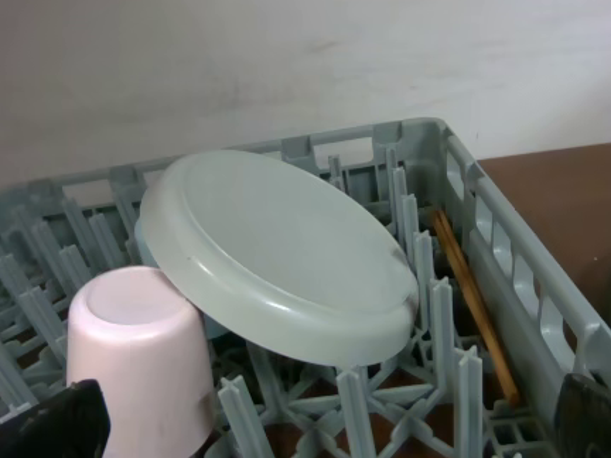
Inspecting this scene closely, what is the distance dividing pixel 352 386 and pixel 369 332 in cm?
4.0

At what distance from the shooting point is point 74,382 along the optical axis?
0.697 ft

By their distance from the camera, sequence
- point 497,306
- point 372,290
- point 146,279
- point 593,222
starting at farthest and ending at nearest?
1. point 593,222
2. point 497,306
3. point 372,290
4. point 146,279

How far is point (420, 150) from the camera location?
0.468 m

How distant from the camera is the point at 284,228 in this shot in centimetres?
27.3

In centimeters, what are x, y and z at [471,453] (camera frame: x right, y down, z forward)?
(8.3, 11.2, 22.1)

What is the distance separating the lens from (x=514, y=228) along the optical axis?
0.857 ft

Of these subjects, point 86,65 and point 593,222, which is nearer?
point 593,222

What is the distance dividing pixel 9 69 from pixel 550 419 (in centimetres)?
68.5

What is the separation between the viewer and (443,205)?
446 mm

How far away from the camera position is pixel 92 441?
9.1 cm

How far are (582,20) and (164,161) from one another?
491 mm

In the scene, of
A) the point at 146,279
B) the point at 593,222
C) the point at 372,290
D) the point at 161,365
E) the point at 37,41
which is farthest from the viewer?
the point at 37,41

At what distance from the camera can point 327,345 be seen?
0.223 meters

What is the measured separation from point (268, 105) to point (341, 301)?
40.1 centimetres

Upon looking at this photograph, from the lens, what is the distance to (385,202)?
475mm

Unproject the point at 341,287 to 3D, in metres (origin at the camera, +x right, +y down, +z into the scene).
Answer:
(0.020, 0.032, 0.248)

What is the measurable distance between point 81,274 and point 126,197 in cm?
14.2

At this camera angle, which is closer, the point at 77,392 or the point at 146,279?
the point at 77,392

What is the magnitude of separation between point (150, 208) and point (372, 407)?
0.565ft

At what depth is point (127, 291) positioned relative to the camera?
0.227m

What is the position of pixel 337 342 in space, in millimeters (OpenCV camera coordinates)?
(16, 56, 225)

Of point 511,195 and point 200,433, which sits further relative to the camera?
point 511,195
